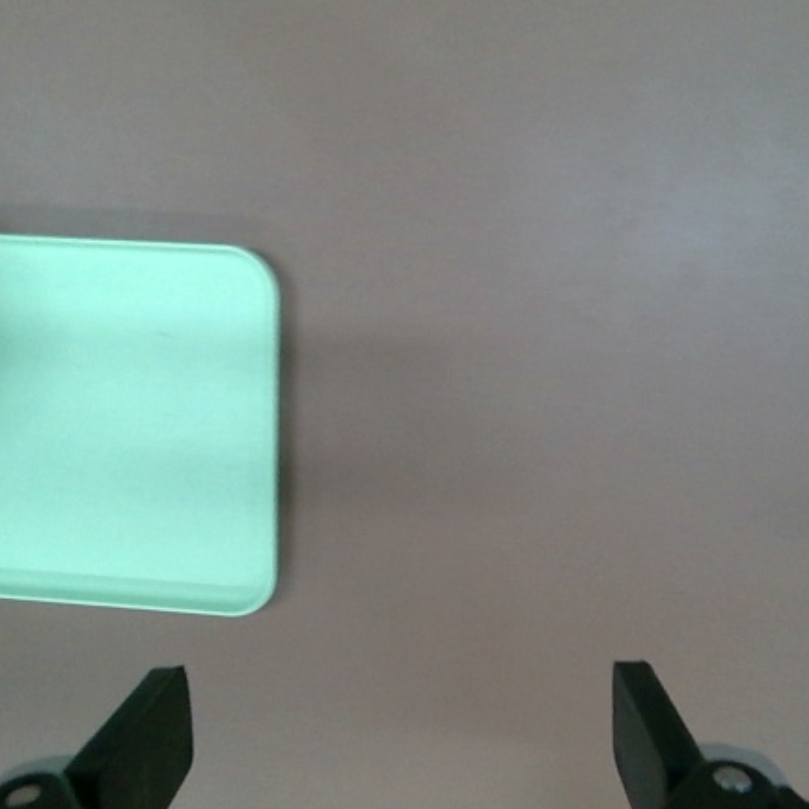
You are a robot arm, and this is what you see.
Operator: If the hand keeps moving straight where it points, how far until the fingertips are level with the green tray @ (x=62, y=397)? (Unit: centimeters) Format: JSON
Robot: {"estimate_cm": 35.3}
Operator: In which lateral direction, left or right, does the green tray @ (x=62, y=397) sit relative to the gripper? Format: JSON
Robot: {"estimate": "left"}
